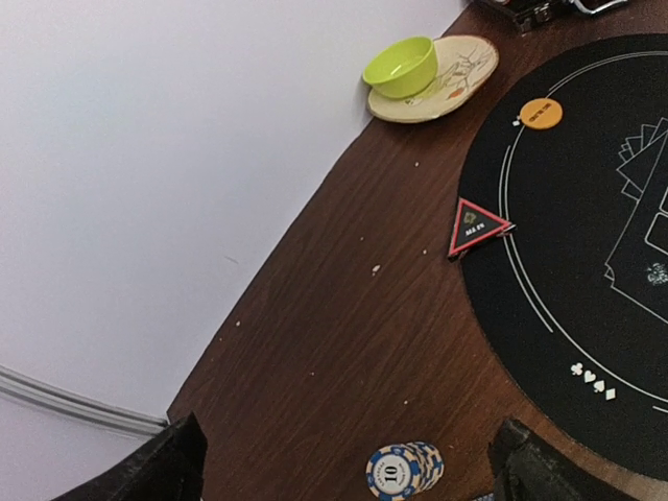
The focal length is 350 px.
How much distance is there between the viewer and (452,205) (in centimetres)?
34.4

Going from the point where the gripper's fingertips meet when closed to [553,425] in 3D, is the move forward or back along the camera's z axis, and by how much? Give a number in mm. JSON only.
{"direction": "forward", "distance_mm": 108}

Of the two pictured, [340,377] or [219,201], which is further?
[219,201]

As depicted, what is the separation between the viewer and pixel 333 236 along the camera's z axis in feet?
1.40

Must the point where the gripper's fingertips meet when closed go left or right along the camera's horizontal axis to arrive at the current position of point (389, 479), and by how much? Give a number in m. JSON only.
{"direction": "right", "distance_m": 0.030}

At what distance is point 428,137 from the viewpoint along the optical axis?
412mm

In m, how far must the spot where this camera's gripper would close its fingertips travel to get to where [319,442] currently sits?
0.24

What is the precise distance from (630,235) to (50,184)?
0.56 m

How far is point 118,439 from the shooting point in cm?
40.1

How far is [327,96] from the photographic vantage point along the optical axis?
17.90 inches

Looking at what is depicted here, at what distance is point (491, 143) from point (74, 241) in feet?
1.58

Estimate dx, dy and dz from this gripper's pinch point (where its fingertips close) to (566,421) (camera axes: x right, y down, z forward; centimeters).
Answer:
(15.5, 5.9, 10.2)

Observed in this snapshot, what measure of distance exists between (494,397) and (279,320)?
26.3 cm

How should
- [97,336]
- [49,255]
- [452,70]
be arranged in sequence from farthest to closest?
[452,70]
[97,336]
[49,255]

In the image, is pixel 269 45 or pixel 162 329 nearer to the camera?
pixel 269 45

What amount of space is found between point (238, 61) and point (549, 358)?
0.44 meters

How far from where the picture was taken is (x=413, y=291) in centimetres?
32.5

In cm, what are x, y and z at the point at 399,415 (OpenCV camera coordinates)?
(4.7, 13.1, 27.5)

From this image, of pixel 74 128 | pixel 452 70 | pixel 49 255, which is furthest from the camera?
pixel 452 70

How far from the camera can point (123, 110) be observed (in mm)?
308

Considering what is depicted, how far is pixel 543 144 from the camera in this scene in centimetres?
30.6

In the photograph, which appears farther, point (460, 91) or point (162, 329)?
point (162, 329)

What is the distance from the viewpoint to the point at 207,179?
1.318 feet

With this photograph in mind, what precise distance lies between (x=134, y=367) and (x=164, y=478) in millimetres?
444

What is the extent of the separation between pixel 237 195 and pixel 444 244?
26.5 cm

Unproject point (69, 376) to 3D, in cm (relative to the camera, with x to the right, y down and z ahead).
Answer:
(-37.3, 15.7, 36.1)

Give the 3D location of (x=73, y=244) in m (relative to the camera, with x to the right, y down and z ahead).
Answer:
(-0.311, -0.019, 0.324)
